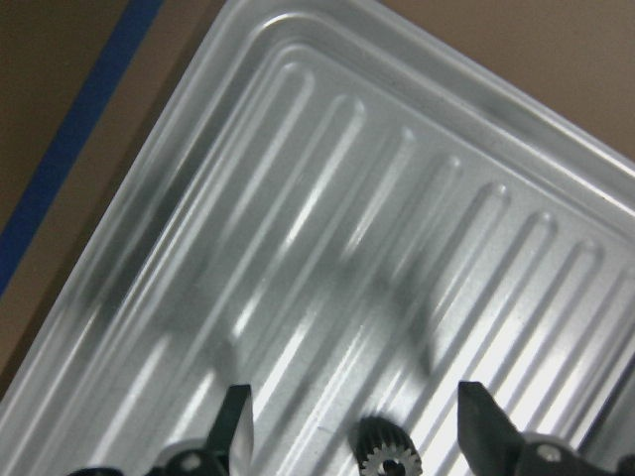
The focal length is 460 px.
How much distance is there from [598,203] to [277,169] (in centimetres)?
11.4

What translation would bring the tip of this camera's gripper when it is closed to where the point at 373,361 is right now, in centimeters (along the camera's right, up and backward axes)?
(0.7, 1.4, -0.4)

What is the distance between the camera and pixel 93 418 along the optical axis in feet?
0.526

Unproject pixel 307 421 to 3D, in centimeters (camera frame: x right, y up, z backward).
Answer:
(-0.4, -6.6, -16.4)

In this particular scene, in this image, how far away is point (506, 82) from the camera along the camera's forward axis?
0.157 m

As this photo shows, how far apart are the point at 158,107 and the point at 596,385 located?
18.5 cm

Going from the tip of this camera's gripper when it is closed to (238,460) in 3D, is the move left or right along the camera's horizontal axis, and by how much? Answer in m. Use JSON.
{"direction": "left", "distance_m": 0.034}

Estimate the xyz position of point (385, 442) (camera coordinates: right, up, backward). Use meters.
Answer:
(0.022, -0.069, -0.155)

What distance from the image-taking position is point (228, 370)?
162 mm

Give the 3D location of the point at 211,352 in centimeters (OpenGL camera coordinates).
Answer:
(-3.8, -4.0, -16.1)

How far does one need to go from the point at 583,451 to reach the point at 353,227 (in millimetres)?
120

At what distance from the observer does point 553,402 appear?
0.168 metres

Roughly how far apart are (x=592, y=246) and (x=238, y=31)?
0.471 ft

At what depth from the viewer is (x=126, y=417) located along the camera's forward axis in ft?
0.528

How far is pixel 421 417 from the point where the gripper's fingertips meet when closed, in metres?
0.027

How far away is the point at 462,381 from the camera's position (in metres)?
0.160

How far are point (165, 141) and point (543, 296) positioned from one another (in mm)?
143

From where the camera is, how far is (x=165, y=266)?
0.519ft

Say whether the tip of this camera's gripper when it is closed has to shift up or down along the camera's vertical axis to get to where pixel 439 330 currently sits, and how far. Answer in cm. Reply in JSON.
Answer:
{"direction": "up", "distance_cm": 2.5}

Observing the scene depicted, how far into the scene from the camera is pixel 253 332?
0.530 ft

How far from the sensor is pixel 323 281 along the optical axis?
16.2 centimetres

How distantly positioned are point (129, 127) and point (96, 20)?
0.121 ft
